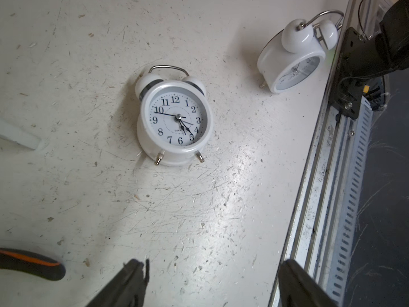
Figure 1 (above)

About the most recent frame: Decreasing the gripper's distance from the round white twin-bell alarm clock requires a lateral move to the right.
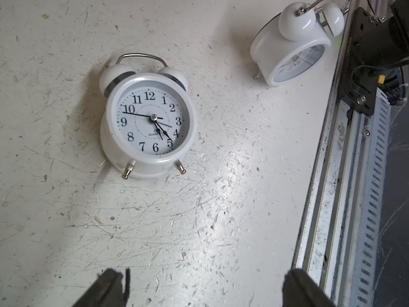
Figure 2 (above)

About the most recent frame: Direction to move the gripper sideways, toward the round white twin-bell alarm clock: right.
